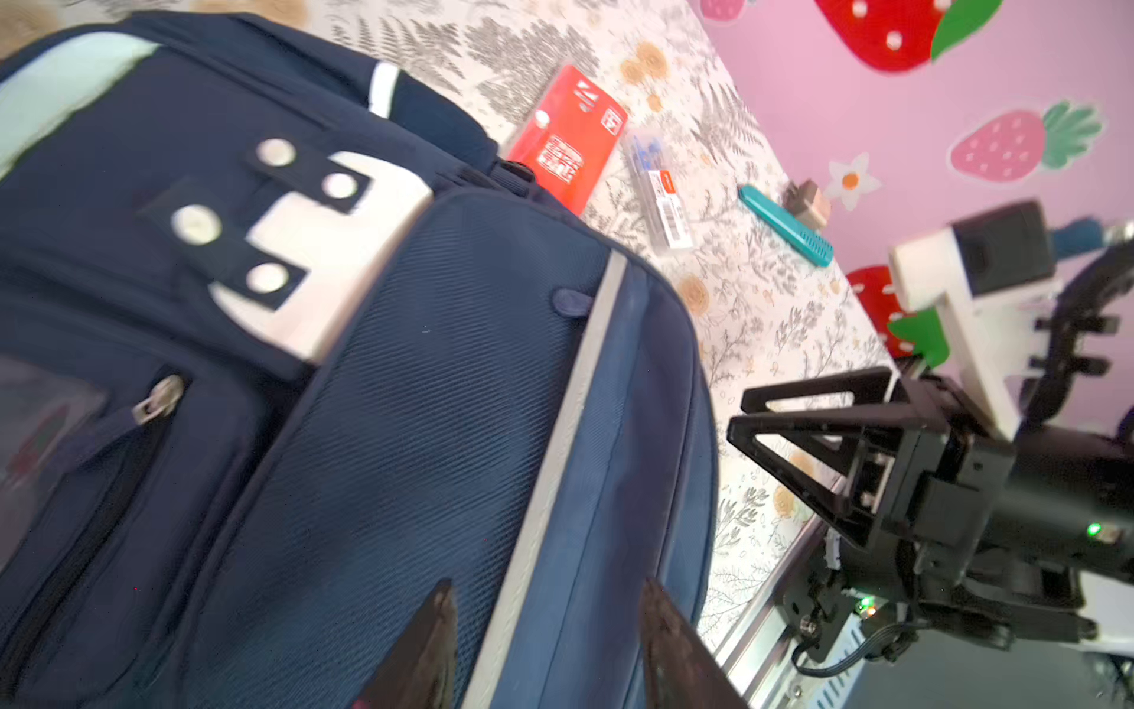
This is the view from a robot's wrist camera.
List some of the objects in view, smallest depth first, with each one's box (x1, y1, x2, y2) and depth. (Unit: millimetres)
- navy blue backpack: [0, 12, 717, 709], 178 mm
- red box: [506, 65, 628, 214], 370 mm
- clear plastic pack: [621, 129, 696, 255], 384 mm
- small brown block: [784, 180, 831, 232], 464 mm

